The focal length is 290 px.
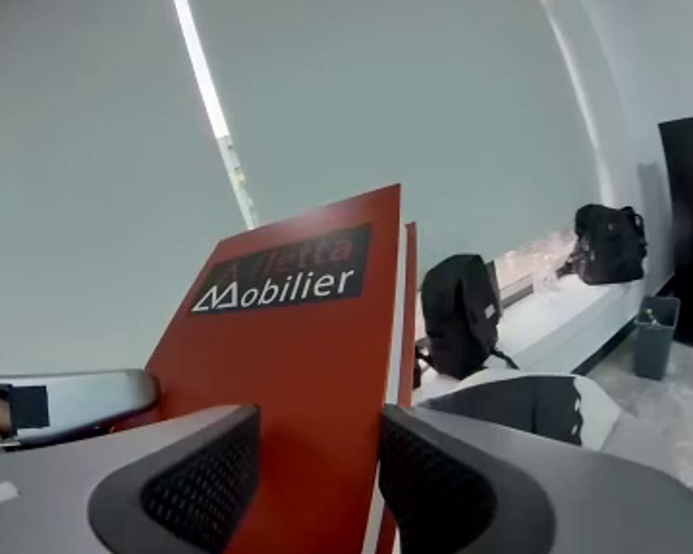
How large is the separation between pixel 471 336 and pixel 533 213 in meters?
0.678

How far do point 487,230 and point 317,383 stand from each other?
1178 millimetres

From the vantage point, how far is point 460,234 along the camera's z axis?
109.1 centimetres

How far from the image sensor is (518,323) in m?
1.158

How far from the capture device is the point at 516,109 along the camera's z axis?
1080mm

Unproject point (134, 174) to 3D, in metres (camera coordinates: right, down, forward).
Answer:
(-0.675, -0.326, 0.762)

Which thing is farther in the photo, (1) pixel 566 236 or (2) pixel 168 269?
(1) pixel 566 236

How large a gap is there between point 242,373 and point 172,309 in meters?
0.906

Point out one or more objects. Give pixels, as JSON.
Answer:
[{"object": "red book", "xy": [286, 454]}]

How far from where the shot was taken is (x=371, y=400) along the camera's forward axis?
0.381 ft

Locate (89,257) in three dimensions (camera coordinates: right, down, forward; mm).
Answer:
(-851, -56, 763)

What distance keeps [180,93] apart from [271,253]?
945mm

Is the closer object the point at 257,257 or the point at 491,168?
the point at 257,257

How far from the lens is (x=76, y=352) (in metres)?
0.795

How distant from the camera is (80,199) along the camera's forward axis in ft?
2.368

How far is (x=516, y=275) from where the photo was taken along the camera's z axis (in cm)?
135.0

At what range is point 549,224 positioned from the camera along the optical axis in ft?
4.004

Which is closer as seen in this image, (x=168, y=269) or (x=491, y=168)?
(x=168, y=269)
